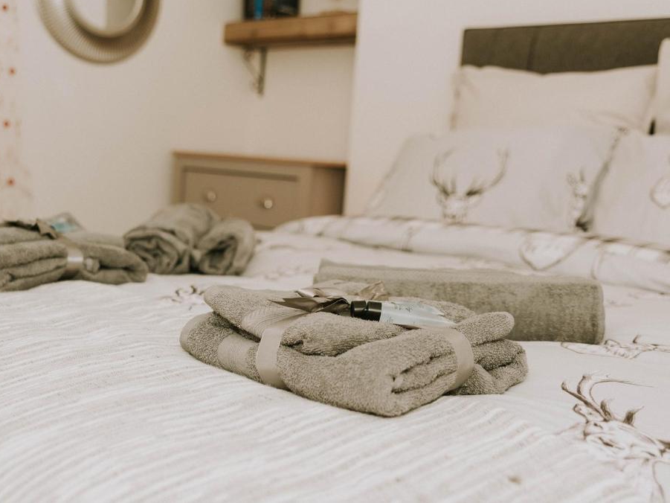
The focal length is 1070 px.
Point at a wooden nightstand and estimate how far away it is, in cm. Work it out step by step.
Pixel: (259, 187)
Edges: (174, 179), (342, 193)
Apparent size = sqrt((342 - 174)**2 + (193 - 179)**2) = 169 px
Real size ~ 51.6 cm
Distance = focal length * real size / apparent size = 1070 * 51.6 / 169 = 326.7 cm
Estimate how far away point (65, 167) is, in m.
3.173
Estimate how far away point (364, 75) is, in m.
3.185
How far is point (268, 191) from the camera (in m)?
3.244
